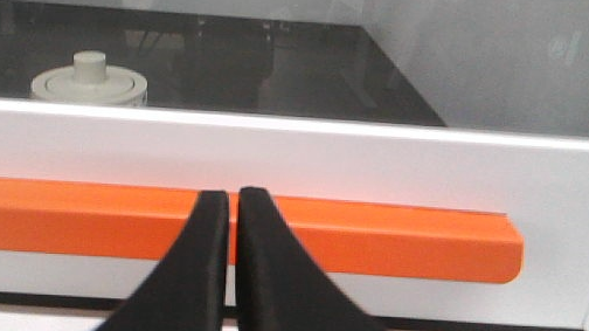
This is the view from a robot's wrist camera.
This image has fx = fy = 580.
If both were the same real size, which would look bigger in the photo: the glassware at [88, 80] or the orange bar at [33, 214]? The orange bar
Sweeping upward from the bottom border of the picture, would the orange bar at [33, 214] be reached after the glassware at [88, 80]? No
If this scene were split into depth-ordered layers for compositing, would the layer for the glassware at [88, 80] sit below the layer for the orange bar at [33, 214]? Yes
